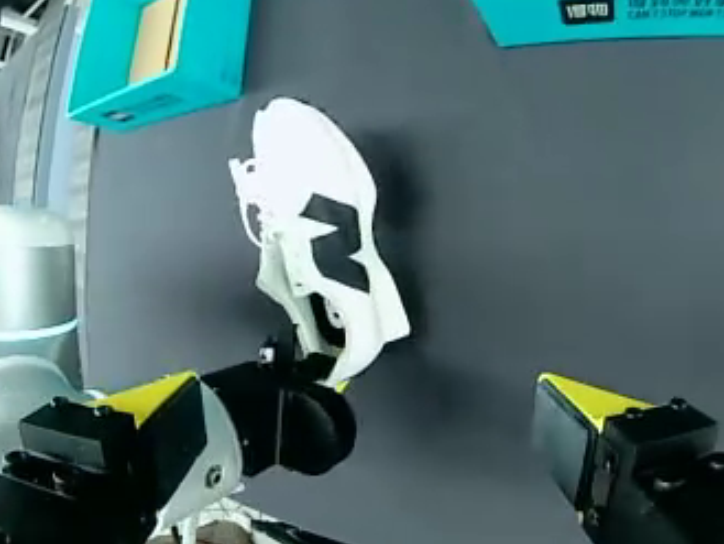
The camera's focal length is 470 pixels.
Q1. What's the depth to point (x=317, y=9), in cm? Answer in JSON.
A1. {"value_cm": 59.2}

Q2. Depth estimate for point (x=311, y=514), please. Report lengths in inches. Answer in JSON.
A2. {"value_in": 24.4}

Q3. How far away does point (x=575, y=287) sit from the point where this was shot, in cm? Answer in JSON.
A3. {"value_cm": 44.4}

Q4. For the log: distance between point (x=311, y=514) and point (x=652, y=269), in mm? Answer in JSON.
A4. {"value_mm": 556}

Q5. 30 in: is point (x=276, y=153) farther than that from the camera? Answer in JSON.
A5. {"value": false}

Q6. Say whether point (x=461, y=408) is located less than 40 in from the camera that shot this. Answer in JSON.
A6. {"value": true}

